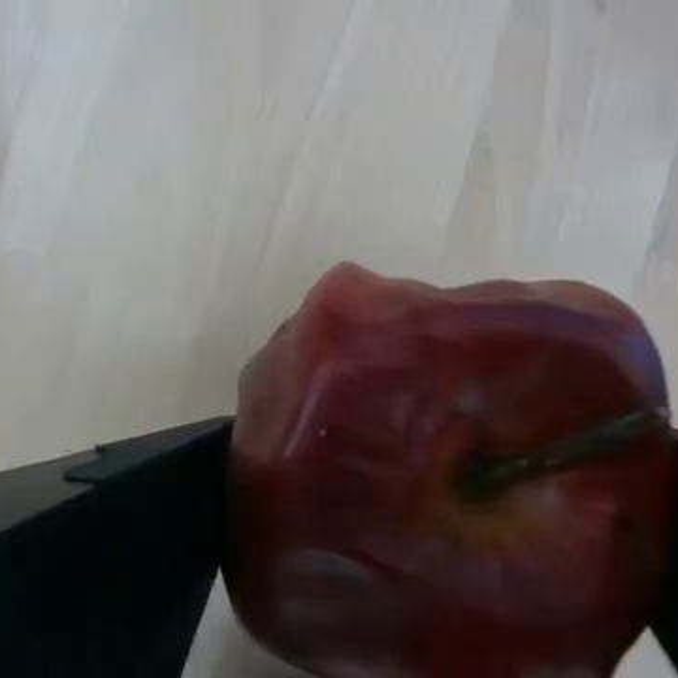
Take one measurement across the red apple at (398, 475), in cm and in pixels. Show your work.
Real span ≈ 5.8 cm
Edges: (230, 462), (671, 496)
Span in the image = √((671 − 230)² + (496 − 462)²) = 442 px
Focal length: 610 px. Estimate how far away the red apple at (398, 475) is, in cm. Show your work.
Depth = focal length × real span ÷ span in the image = 610 × 5.8 ÷ 442 = 8.0 cm
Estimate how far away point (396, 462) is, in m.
0.074
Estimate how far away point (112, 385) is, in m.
0.133
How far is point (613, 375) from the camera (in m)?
0.077
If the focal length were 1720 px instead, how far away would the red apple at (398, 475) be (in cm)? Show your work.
Depth = focal length × real span ÷ span in the image = 1720 × 5.8 ÷ 442 = 22.6 cm
